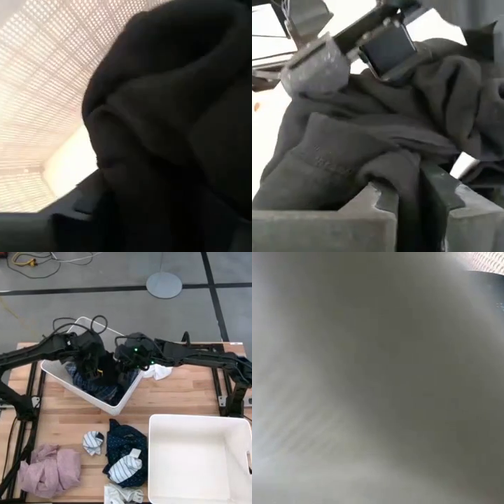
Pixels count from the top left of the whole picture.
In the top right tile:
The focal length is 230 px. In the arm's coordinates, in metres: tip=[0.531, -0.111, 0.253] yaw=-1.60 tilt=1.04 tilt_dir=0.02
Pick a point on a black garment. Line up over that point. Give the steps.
Black garment: pixel (402, 164)
Going straight down, the gripper lands at: (405, 165)
Error right in the image ≈ -0.002 m
Error up in the image ≈ -0.013 m
Image right, in the arm's axes = (cos(yaw), sin(yaw)) = (cos(-1.60), sin(-1.60)) = (-0.029, -1.000)
Image up, in the arm's axes = (-sin(yaw), cos(yaw)) = (1.000, -0.029)
Move = error right × image right + error up × image up = -0.002 × (-0.029, -1.000) + (-0.013) × (1.000, -0.029) = (-0.013, 0.002) m
Goal = tip + move = (0.531, -0.111) + (-0.013, 0.002) = (0.518, -0.109) m
Length of the move = √((-0.013)² + 0.002²) = 0.013 m
Lined up already (within 0.02 m)? 0.013 < 0.02, so yes
